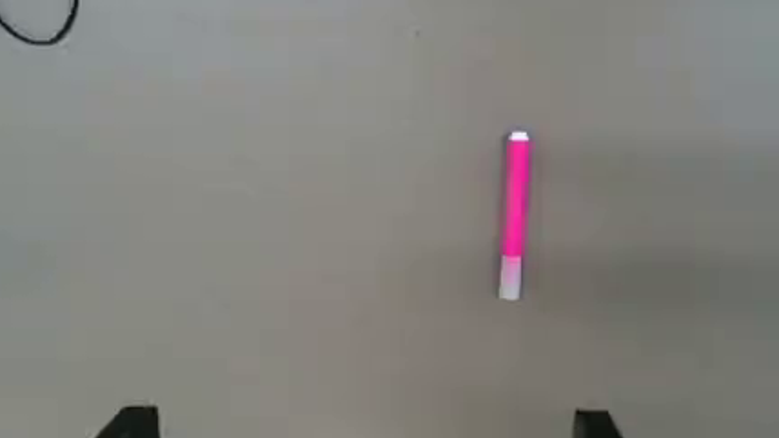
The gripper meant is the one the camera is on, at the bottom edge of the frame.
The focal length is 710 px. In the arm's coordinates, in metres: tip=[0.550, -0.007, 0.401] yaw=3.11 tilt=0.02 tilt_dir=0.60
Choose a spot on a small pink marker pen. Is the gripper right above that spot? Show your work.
Small pink marker pen: pixel (520, 140)
Going straight down, the gripper lands at: (414, 186)
Error right in the picture ≈ 0.081 m
Error up in the picture ≈ 0.037 m
Picture right, in the arm's axes = (cos(yaw), sin(yaw)) = (cos(3.11), sin(3.11)) = (-1.000, 0.032)
Picture up, in the arm's axes = (-sin(yaw), cos(yaw)) = (-0.032, -1.000)
Move = error right × picture right + error up × picture up = 0.081 × (-1.000, 0.032) + 0.037 × (-0.032, -1.000) = (-0.082, -0.034) m
New position = tip + move = (0.550, -0.007) + (-0.082, -0.034) = (0.468, -0.041) m
Length of the move = √((-0.082)² + (-0.034)²) = 0.089 m
Lined up (within 0.02 m)? 0.089 ≥ 0.02, so no
